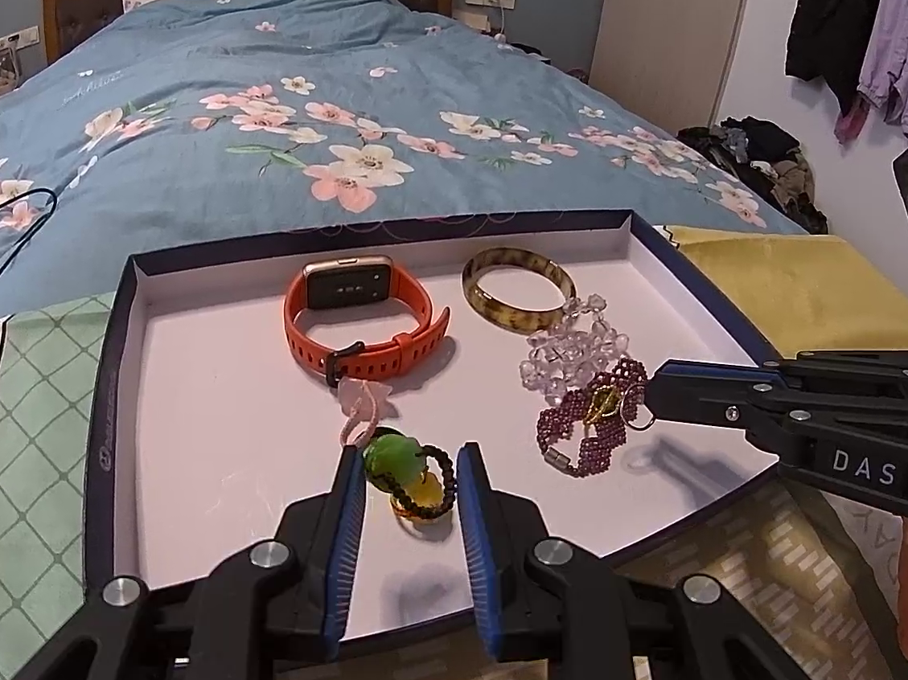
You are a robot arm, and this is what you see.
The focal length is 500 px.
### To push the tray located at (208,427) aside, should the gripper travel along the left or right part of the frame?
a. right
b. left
b. left

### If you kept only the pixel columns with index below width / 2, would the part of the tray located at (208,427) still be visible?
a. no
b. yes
b. yes

